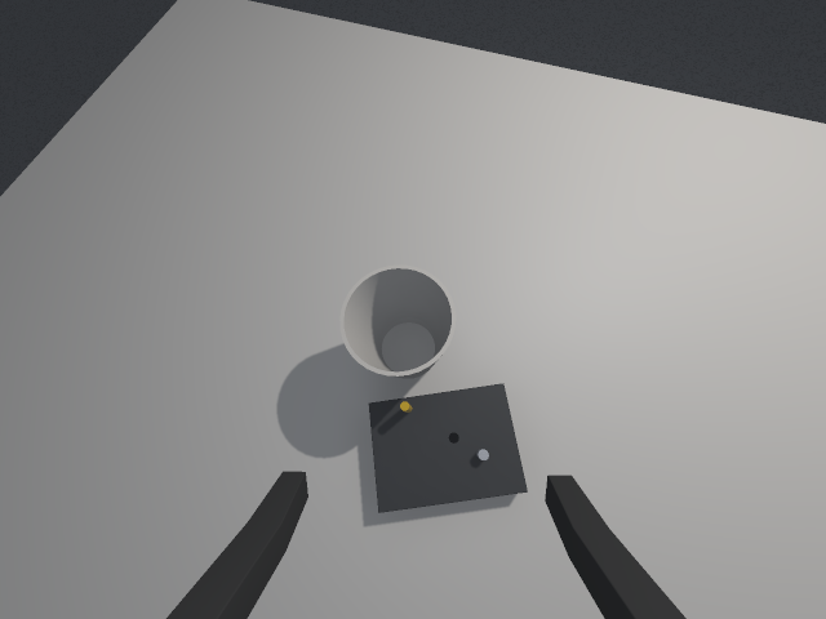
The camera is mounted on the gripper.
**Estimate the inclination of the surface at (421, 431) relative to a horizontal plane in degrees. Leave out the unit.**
0

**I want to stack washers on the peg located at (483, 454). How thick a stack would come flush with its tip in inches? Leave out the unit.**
0.4

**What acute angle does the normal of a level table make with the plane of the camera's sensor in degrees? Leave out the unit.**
70

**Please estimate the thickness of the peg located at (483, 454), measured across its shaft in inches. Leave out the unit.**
0.3

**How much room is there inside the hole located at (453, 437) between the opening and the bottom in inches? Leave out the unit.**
0.5

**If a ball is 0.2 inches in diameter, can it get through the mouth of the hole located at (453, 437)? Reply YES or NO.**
YES

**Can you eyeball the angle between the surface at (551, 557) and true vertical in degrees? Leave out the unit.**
90

